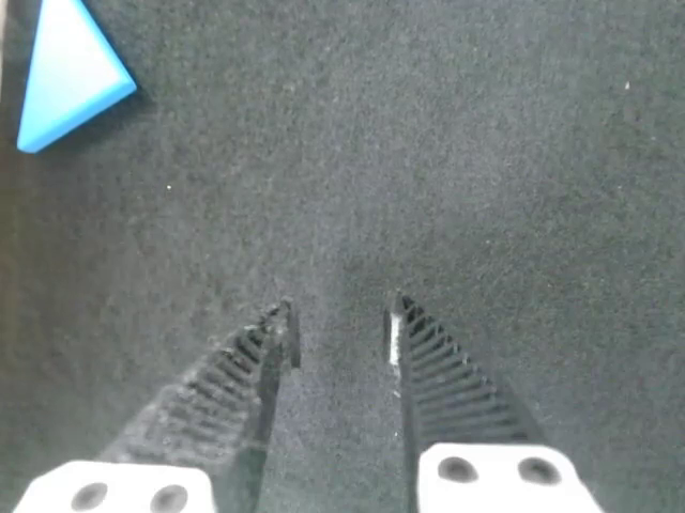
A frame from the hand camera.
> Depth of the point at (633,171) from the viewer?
About 0.14 m
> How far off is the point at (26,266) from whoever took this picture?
About 0.14 m
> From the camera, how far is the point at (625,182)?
About 0.14 m
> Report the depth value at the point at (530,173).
About 0.14 m
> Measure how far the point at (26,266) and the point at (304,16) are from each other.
About 0.11 m
